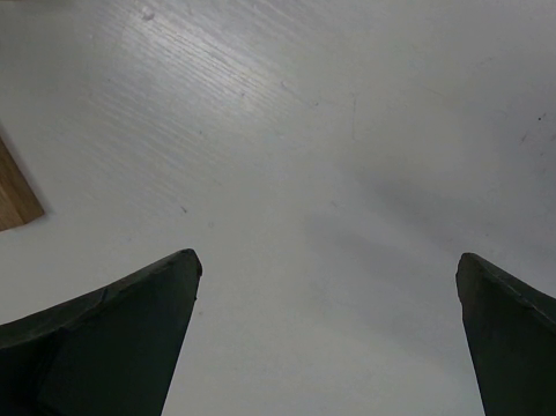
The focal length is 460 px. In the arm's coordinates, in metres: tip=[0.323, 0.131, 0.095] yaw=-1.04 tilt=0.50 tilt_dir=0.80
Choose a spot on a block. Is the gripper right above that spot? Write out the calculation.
Block: pixel (0, 197)
Spot straight below the gripper: (357, 180)
Offset right in the image: about -0.193 m
Offset up in the image: about -0.014 m
Image right, in the arm's axes = (cos(yaw), sin(yaw)) = (cos(-1.04), sin(-1.04)) = (0.506, -0.862)
Image up, in the arm's axes = (-sin(yaw), cos(yaw)) = (0.862, 0.506)
Move = offset right * image right + offset up * image up = -0.193 * (0.506, -0.862) + (-0.014) * (0.862, 0.506) = (-0.110, 0.159) m
Goal = tip + move = (0.323, 0.131) + (-0.110, 0.159) = (0.213, 0.290) m
Distance to move = sqrt((-0.110)^2 + 0.159^2) = 0.193 m
Lined up (within 0.02 m)? 0.193 >= 0.02, so no
